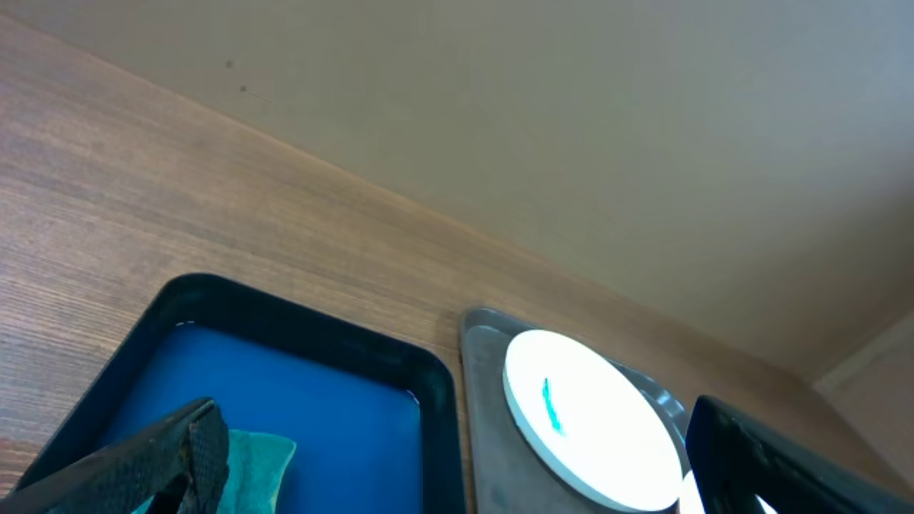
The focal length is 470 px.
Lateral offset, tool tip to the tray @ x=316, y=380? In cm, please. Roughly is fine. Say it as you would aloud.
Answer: nine centimetres to the left
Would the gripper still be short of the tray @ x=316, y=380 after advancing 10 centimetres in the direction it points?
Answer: yes
